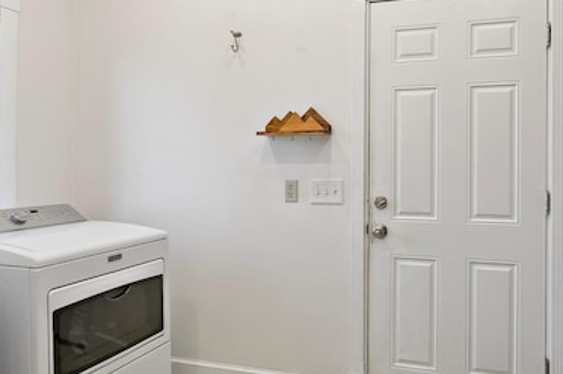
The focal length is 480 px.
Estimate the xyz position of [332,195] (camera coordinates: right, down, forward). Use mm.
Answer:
(259, 38, 2327)

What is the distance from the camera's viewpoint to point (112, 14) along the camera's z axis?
283cm

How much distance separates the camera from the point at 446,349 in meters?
2.15

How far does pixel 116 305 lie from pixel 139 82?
1.24m

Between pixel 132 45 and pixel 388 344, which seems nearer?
pixel 388 344

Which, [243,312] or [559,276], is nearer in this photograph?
[559,276]

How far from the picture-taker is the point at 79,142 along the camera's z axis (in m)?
2.97

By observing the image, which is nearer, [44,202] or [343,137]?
[343,137]

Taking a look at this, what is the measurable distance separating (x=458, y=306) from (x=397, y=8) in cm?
142

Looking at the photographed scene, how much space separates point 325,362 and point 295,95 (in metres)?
1.33

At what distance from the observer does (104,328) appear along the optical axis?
2141mm

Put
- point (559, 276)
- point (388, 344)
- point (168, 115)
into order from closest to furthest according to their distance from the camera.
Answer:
point (559, 276) → point (388, 344) → point (168, 115)

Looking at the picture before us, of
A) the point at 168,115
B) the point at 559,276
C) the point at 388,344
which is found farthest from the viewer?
the point at 168,115

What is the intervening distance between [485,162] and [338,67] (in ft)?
2.71

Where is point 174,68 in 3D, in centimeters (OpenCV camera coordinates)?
(-57, -65, 268)

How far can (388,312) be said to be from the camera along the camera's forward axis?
7.39 ft

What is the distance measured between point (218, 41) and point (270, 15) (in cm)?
33

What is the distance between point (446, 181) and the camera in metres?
2.11

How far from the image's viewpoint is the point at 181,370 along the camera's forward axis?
8.99 feet

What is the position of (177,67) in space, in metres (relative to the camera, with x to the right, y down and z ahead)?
(-0.55, -0.66, 2.67)

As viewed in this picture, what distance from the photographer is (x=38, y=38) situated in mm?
2753

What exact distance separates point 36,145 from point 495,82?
2.39 metres

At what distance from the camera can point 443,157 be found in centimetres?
210
